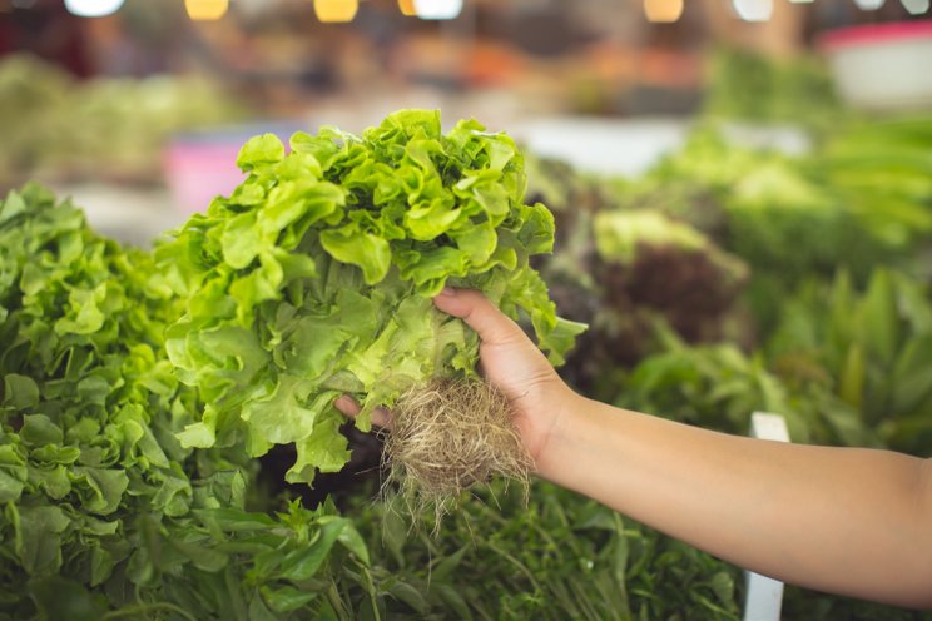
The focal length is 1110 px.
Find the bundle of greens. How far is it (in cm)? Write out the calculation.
Pixel: (351, 283)
Edge pixels: (182, 381), (524, 174)
Size in pixels = √((524 - 182)² + (381 - 174)²) = 400 px
Physical size ≈ 25.2 cm
Depth = focal length · physical size / size in pixels = 1110 · 25.2 / 400 = 69.9 cm
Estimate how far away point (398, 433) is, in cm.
72.6
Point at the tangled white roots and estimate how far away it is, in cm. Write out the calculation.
Pixel: (452, 442)
Edge pixels: (383, 458), (514, 426)
Size in pixels = √((514 - 383)² + (458 - 426)²) = 135 px
Physical size ≈ 8.7 cm
Depth = focal length · physical size / size in pixels = 1110 · 8.7 / 135 = 71.5 cm
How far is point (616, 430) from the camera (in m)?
0.752
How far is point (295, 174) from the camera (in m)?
0.679
